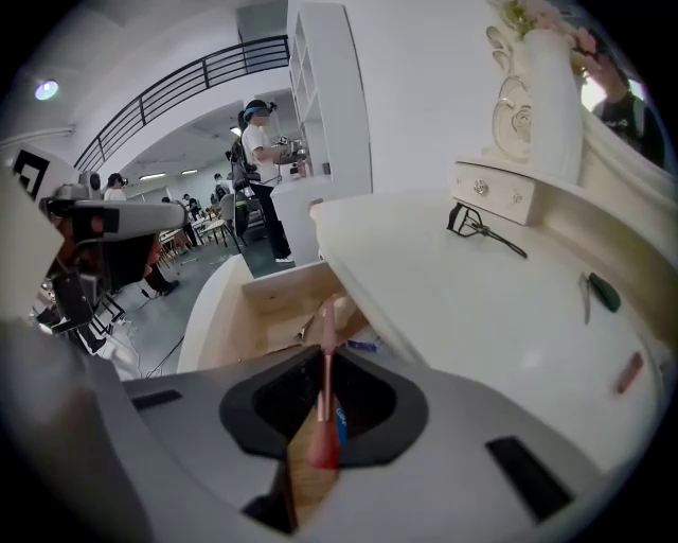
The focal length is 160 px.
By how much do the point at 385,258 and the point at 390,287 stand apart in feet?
0.134

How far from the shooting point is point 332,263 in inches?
6.95

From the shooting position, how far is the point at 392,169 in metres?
0.661

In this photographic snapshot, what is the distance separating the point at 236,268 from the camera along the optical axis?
0.884 ft

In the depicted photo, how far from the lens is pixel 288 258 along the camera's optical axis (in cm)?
172.2

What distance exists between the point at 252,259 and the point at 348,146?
1669mm

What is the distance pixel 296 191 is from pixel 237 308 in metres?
0.789

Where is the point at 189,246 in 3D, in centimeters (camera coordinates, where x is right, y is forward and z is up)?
(-303.3, 275.3, 55.2)

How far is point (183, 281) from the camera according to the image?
5.928 feet

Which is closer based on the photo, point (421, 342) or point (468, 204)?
point (421, 342)

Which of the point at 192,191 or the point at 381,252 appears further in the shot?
the point at 192,191

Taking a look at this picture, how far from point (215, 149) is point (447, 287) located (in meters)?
4.448

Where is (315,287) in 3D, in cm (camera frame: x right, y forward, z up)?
(-2.8, 28.8, -2.8)

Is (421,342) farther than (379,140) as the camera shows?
No

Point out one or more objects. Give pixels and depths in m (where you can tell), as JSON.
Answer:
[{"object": "drawer", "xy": [254, 309], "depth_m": 0.279}, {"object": "thin pink stick", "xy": [326, 350]}]

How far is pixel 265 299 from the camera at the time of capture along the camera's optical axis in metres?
0.279

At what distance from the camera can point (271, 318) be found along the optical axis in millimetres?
284

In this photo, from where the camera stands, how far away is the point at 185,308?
1367 mm
